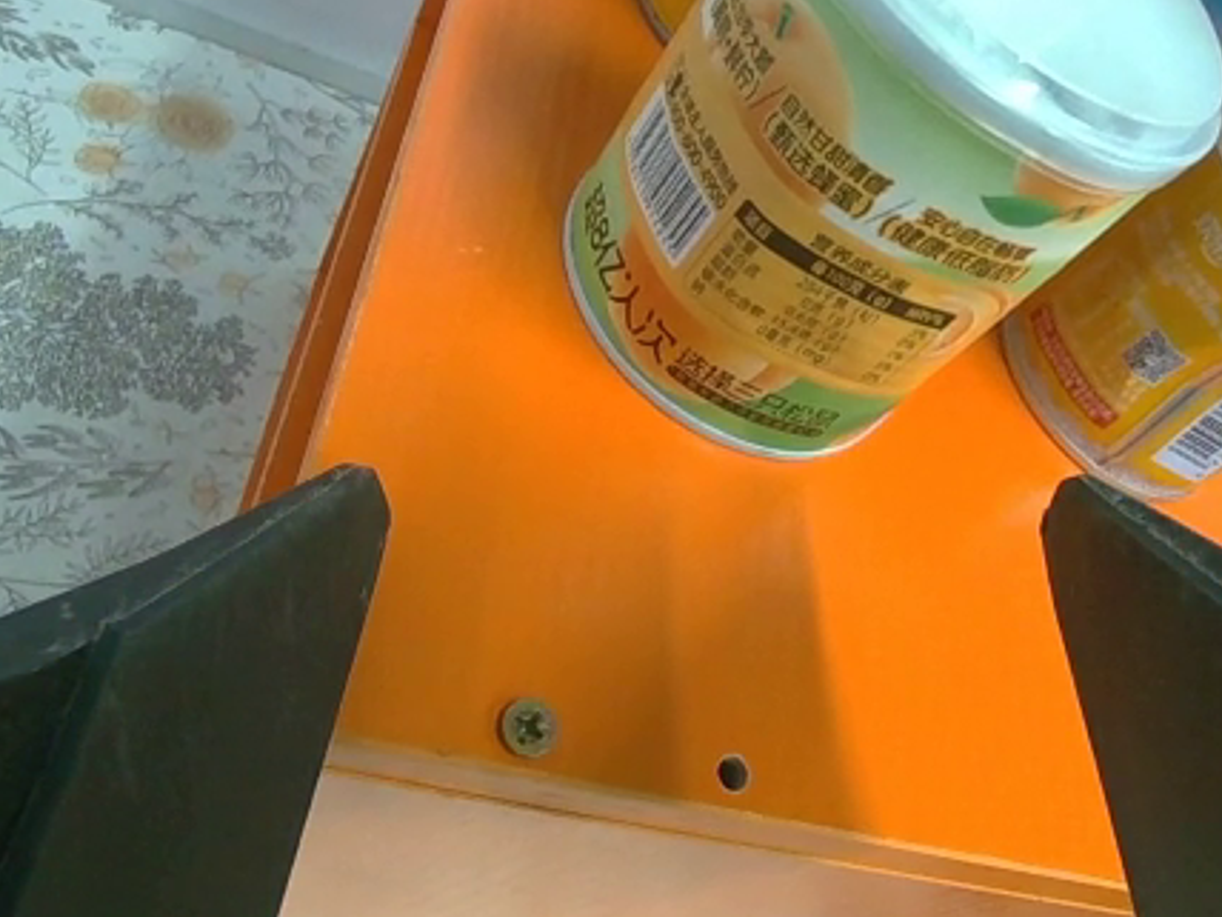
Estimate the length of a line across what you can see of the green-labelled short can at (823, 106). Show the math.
Actual size: about 6.7 cm
Edge pixels: (685, 24), (1075, 257)
Size in the image = sqrt((1075 - 685)^2 + (257 - 24)^2) = 454 px
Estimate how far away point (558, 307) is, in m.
0.192
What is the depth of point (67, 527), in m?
0.458
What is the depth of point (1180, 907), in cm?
10.3
